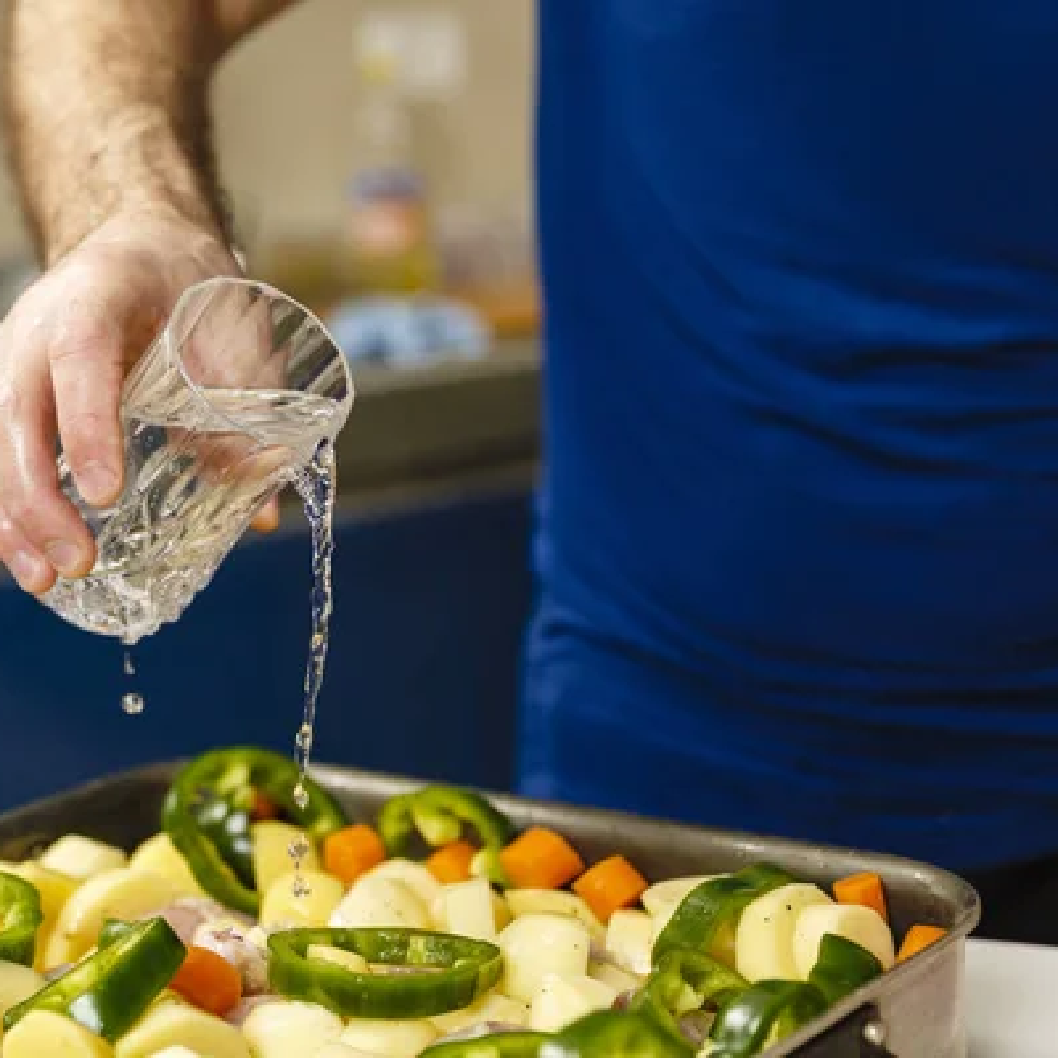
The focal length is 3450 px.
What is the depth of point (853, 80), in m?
1.250
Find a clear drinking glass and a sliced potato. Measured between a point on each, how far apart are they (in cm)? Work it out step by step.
Clear drinking glass: at (204, 450), depth ≈ 100.5 cm
Sliced potato: at (104, 905), depth ≈ 104.2 cm
Offset across the image ≈ 14.0 cm
Depth offset = 104.2 - 100.5 = 3.7 cm
Distance = sqrt(offset across the image^2 + depth offset^2) = sqrt(14.0^2 + 3.7^2) = 14.5 cm
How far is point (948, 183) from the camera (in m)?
1.241
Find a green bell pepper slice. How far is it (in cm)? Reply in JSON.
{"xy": [384, 990], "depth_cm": 95.9}
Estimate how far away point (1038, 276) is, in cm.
123.8
